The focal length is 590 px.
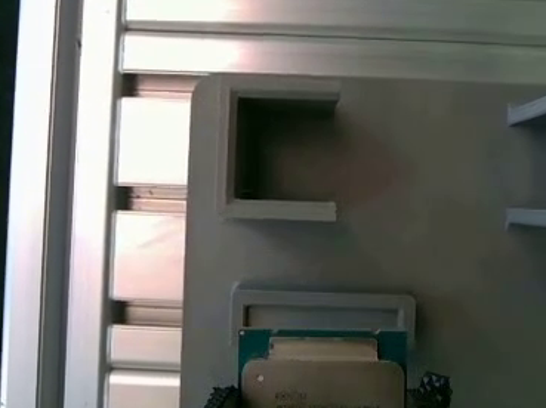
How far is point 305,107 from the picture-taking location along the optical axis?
0.580ft

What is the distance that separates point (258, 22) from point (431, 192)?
0.276 feet

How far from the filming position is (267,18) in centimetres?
20.4

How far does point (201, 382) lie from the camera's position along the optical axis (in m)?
0.201

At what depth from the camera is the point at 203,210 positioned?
0.656ft

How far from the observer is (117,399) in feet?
0.686

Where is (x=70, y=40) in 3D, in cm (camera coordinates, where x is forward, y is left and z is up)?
(20.7, 7.2, 5.8)

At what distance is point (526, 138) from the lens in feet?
0.640

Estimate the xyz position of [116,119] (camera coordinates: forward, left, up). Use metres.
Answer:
(0.206, 0.055, 0.030)

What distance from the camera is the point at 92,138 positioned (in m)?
0.206

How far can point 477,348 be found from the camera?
0.198m

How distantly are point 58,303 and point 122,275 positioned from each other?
0.026 m

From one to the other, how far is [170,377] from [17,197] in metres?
0.083

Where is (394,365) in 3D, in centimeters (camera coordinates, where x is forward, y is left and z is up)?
(15.8, -3.2, -4.3)

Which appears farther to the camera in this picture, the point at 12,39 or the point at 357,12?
the point at 12,39

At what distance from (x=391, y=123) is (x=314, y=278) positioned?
58 mm

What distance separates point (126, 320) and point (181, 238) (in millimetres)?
36

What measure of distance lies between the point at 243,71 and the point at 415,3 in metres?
0.065

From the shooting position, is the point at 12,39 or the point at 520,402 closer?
the point at 520,402

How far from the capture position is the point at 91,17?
20.4 cm

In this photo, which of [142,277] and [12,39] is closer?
[142,277]
